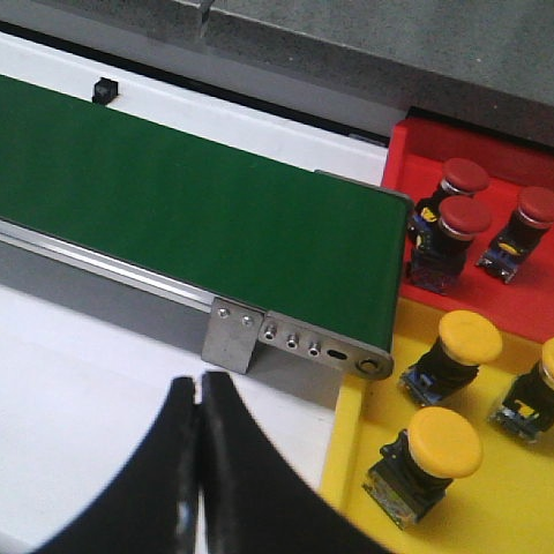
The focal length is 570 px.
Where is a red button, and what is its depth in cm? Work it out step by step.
Position in the image: (468, 176)
Endpoints: (445, 163), (486, 187)
Span in the image = √((486 - 445)² + (187 - 163)²) = 48 px
Actual span ≈ 3.5 cm
Depth = focal length · actual span / span in the image = 570 · 3.5 / 48 = 41.6 cm
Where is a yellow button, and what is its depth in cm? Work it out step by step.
Position in the image: (444, 441)
Endpoints: (409, 442), (480, 442)
Span in the image = 480 - 409 = 71 px
Actual span ≈ 3.6 cm
Depth = focal length · actual span / span in the image = 570 · 3.6 / 71 = 28.9 cm
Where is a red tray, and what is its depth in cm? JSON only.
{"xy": [531, 308], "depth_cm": 46.3}
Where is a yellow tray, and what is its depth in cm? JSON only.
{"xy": [508, 508], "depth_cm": 34.9}
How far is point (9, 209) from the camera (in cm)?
38.0
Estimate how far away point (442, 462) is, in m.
0.285
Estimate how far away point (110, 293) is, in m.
0.431
